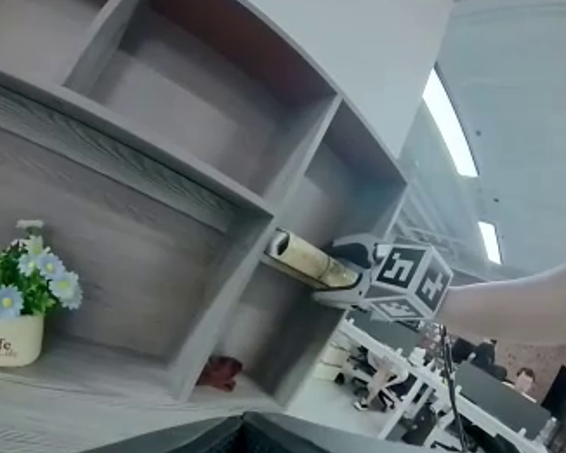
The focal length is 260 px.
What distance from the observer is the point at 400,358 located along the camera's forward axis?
2.155m

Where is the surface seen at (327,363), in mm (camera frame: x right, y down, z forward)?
(597, 1701, 2999)

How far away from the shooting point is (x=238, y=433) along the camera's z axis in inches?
3.01

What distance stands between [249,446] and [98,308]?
422mm

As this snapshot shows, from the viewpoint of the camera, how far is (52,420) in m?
0.175

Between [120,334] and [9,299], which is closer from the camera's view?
[9,299]

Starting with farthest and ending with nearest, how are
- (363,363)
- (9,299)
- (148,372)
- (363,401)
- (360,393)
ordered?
1. (363,363)
2. (360,393)
3. (363,401)
4. (148,372)
5. (9,299)

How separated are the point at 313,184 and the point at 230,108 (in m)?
0.230

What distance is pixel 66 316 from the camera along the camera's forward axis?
13.06 inches

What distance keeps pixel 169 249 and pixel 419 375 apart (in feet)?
8.077

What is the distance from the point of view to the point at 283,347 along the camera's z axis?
0.574 meters

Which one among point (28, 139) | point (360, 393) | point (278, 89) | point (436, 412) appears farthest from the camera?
point (360, 393)

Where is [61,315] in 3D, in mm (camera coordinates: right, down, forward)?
(-367, 133, 327)

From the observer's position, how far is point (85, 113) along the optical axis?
0.244m

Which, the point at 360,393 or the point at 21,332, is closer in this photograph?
the point at 21,332

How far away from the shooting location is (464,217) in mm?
3714

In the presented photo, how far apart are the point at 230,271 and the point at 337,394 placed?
302.6 centimetres

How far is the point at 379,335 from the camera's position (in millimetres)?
2503

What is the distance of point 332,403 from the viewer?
7.718 feet

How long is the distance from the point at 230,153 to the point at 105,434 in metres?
0.463

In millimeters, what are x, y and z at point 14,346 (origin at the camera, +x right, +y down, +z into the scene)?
(-333, 134, 203)

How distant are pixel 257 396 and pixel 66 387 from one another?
0.378 meters

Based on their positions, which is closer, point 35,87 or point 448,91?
point 35,87
